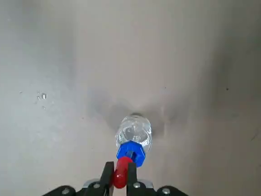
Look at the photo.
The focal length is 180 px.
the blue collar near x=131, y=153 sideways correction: 0.9 cm right
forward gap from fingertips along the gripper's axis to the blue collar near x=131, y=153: 5.9 cm
